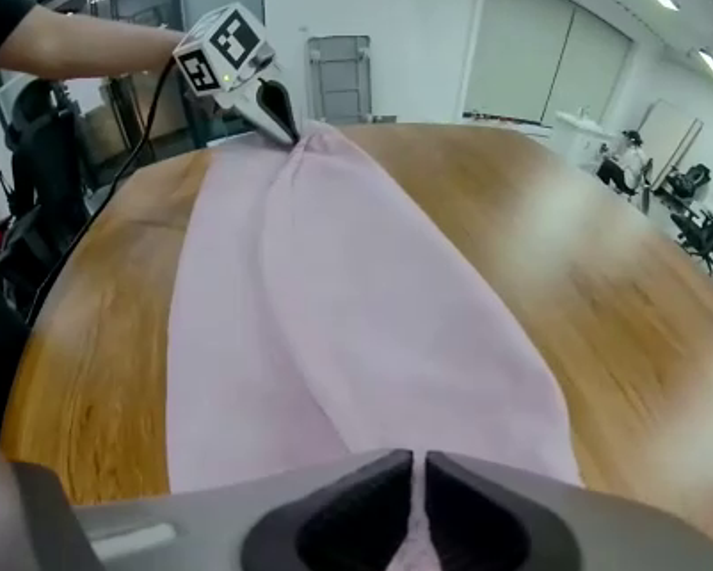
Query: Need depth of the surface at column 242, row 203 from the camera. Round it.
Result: approx. 32 cm
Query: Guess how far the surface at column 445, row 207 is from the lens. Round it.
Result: approx. 32 cm
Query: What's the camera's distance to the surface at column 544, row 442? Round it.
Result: approx. 11 cm
